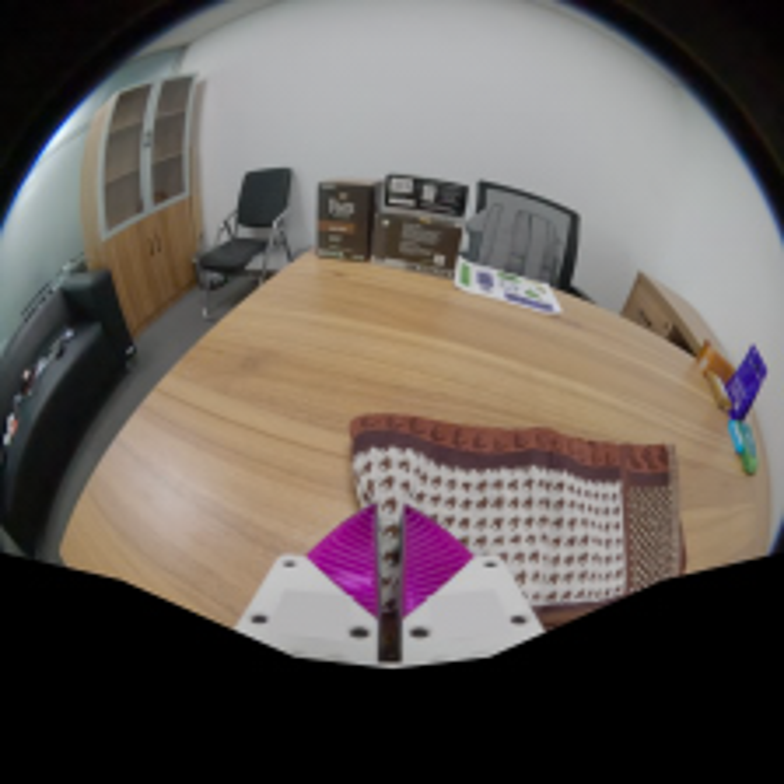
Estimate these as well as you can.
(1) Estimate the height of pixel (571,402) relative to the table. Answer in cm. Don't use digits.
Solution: Zero centimetres
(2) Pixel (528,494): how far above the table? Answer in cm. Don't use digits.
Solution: Two centimetres
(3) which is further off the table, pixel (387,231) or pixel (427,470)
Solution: Pixel (387,231)
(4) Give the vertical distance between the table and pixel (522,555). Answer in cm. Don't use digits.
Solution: Two centimetres
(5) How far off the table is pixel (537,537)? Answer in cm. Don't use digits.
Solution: Two centimetres
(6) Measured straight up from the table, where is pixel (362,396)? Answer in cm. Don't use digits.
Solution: Zero centimetres
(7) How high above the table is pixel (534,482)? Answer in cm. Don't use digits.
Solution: Two centimetres
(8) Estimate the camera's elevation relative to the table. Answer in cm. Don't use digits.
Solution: Twenty-two centimetres
